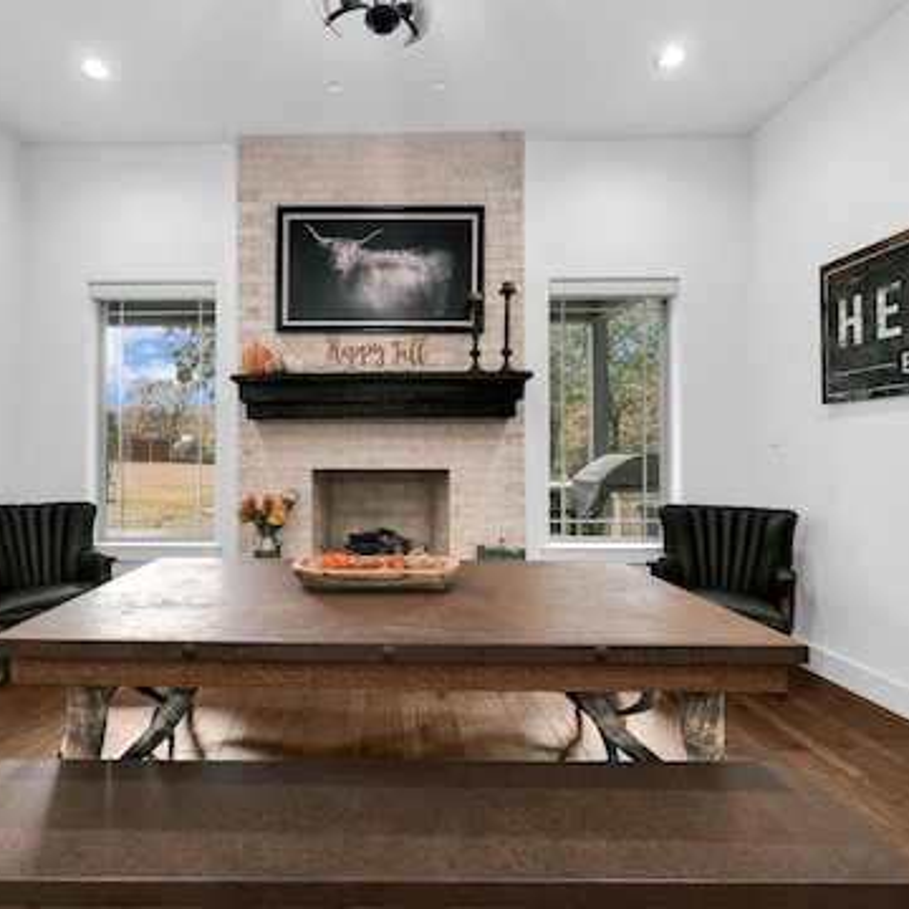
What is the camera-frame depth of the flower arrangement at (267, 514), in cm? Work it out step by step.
Edges: (236, 509), (293, 509)
Physical span across the view ≈ 34.6 cm
Span in pixels = 293 − 236 = 57 px
Focal length ≈ 660 px
Depth = focal length × physical span ÷ span in pixels = 660 × 34.6 ÷ 57 = 400.6 cm
